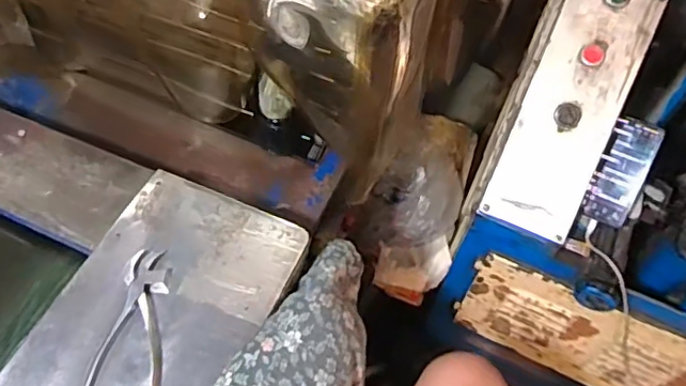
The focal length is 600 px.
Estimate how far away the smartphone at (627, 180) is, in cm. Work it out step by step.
Opposite edges: (642, 123), (600, 224)
Real size across the line of sight ≈ 16.2 cm
Size in the image = √((642 − 600)² + (224 − 123)²) = 109 px
Distance from the camera = focal length × real size / size in the image = 600 × 16.2 / 109 = 89.2 cm
